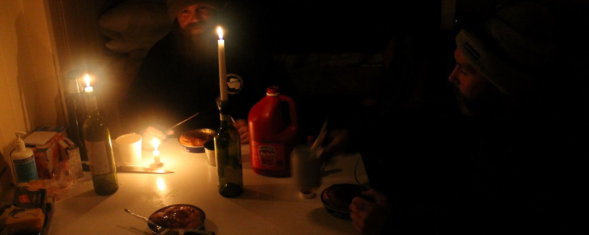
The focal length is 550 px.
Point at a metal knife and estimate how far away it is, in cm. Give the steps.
Position in the image: (140, 169)
Opposite edges: (117, 168), (173, 172)
Size in pixels = √((173 - 117)² + (172 - 168)²) = 56 px
Real size ≈ 19.0 cm
Distance from the camera = focal length · real size / size in pixels = 550 · 19.0 / 56 = 186.6 cm
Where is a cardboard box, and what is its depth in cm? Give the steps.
Position in the image: (48, 152)
Opposite edges: (42, 179), (54, 126)
Size in pixels = √((54 - 42)² + (179 - 126)²) = 54 px
Real size ≈ 17.4 cm
Distance from the camera = focal length · real size / size in pixels = 550 · 17.4 / 54 = 177.2 cm
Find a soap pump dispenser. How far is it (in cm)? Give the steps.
Position in the image: (23, 161)
Opposite edges: (17, 132), (28, 181)
Size in pixels = √((28 - 17)² + (181 - 132)²) = 50 px
Real size ≈ 15.4 cm
Distance from the camera = focal length · real size / size in pixels = 550 · 15.4 / 50 = 169.4 cm
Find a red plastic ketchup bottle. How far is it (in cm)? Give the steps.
Position in the image: (272, 134)
Opposite edges: (270, 176), (274, 86)
Size in pixels = √((274 - 270)² + (176 - 86)²) = 90 px
Real size ≈ 28.3 cm
Distance from the camera = focal length · real size / size in pixels = 550 · 28.3 / 90 = 172.9 cm
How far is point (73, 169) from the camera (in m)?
1.766
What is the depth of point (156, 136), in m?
2.009
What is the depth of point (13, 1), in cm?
181.0
